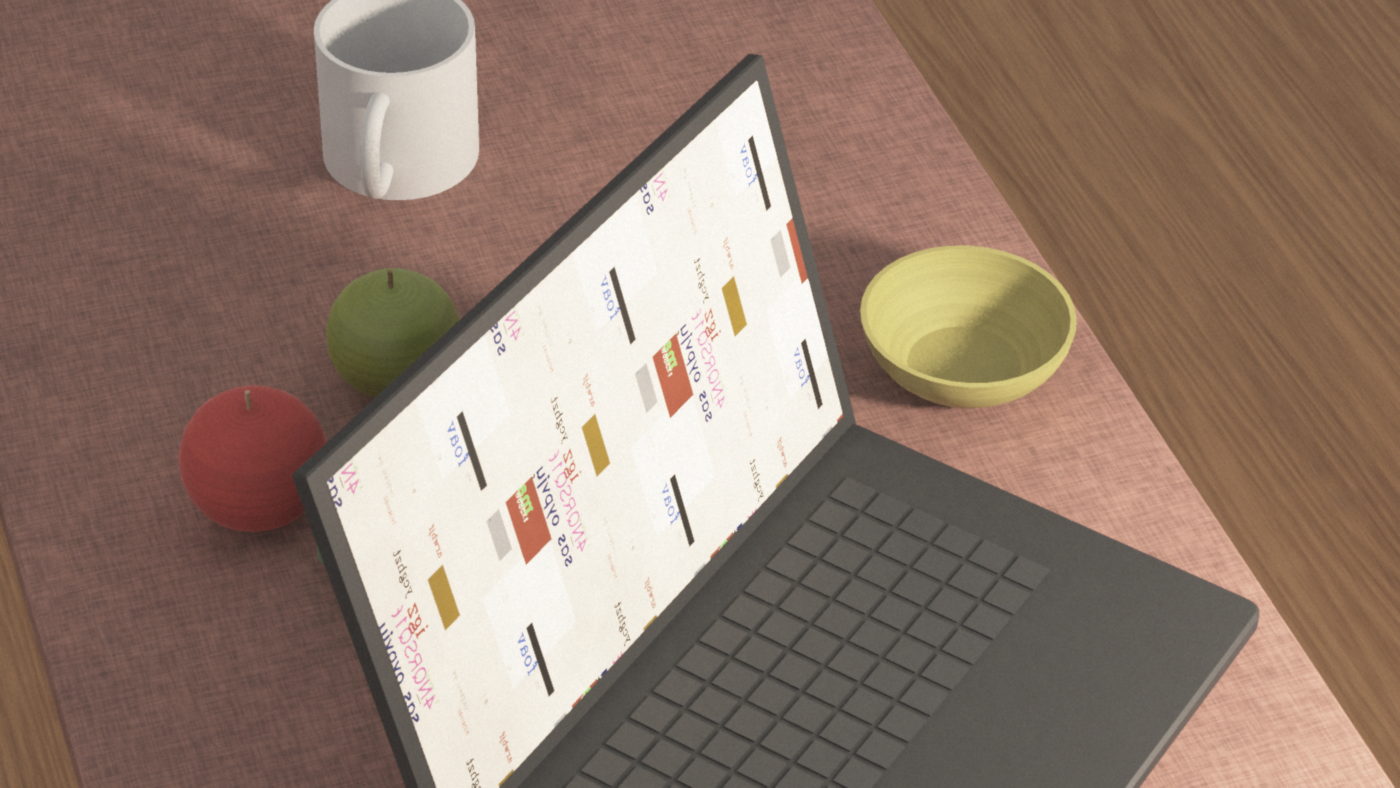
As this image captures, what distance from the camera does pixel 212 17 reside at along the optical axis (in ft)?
6.342

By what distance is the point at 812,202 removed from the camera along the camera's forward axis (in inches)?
71.63

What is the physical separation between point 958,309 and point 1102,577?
20.1 cm

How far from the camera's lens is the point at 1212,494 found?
110.85 inches

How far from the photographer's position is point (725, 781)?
4.929ft

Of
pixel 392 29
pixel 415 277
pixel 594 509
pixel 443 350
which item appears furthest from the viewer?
pixel 392 29

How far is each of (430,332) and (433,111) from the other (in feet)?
0.550

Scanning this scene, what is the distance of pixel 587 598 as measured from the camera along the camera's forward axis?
151.8cm

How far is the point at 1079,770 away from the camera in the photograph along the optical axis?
4.955 feet

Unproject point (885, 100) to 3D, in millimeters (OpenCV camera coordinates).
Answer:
(102, -162, 1886)

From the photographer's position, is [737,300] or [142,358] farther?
[142,358]

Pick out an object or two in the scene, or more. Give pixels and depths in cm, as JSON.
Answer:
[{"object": "laptop", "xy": [723, 533], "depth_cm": 159.7}, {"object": "bowl", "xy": [967, 325], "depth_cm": 174.1}]

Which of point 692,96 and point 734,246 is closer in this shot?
point 734,246

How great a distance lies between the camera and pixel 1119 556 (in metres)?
1.609

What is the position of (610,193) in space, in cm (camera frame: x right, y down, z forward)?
(-3.9, -8.7, 149.1)

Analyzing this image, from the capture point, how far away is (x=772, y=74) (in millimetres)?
1902

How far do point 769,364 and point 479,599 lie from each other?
0.222 m

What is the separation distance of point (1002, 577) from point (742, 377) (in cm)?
15.3
